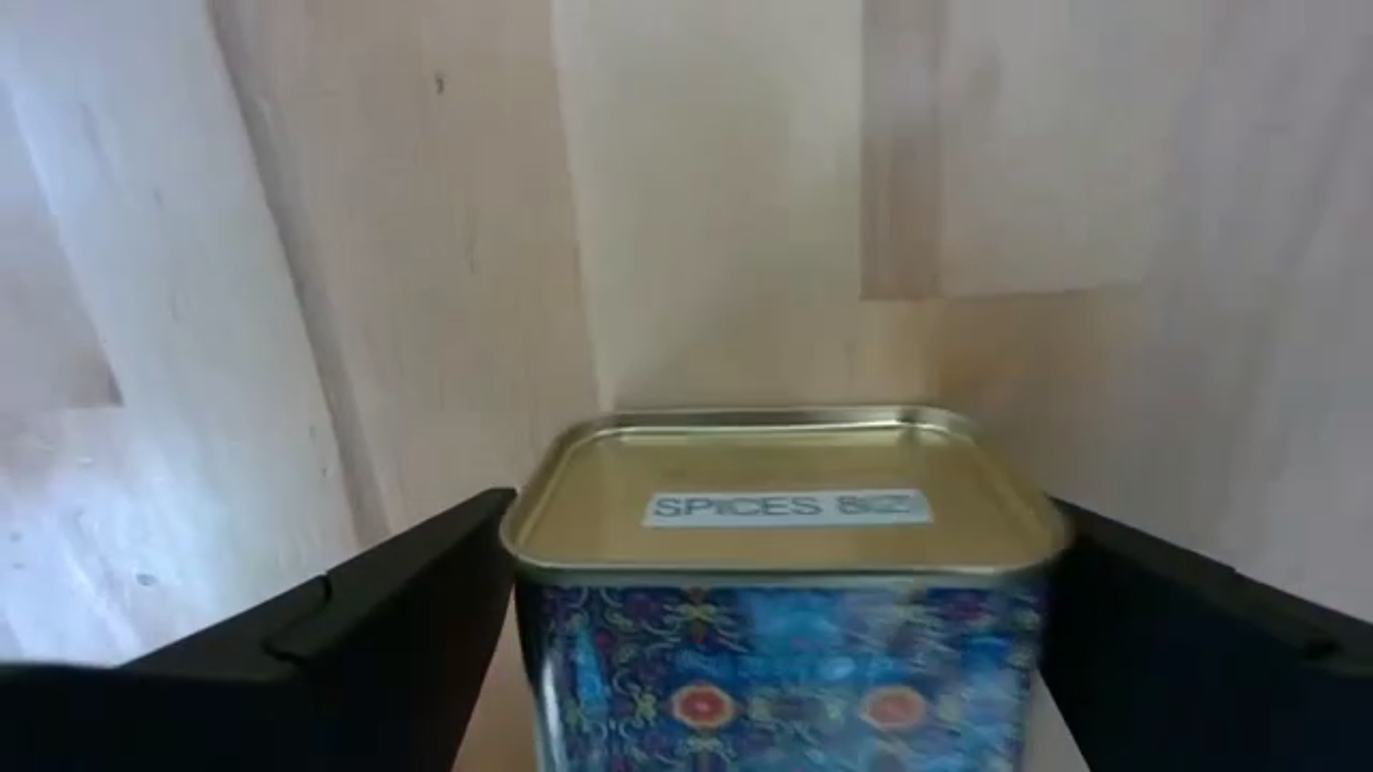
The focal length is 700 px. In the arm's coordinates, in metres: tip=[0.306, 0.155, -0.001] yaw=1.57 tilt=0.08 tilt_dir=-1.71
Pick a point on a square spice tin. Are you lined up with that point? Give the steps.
Square spice tin: at (784, 562)
Going straight down, the gripper lands at: (756, 513)
Offset right in the image ≈ 0.003 m
Offset up in the image ≈ 0.008 m (as if seen from straight overhead; perspective puts the point's pixel below the landing spot)
Image right, in the arm's axes = (cos(yaw), sin(yaw)) = (cos(1.57), sin(1.57)) = (0.001, 1.000)
Image up, in the arm's axes = (-sin(yaw), cos(yaw)) = (-1.000, 0.001)
Move = offset right × image right + offset up × image up = 0.003 × (0.001, 1.000) + 0.008 × (-1.000, 0.001) = (-0.008, 0.003) m
New position = tip + move = (0.306, 0.155) + (-0.008, 0.003) = (0.298, 0.158) m
Length of the move = √((-0.008)² + 0.003²) = 0.009 m
Lined up (within 0.02 m)? 0.009 < 0.02, so yes
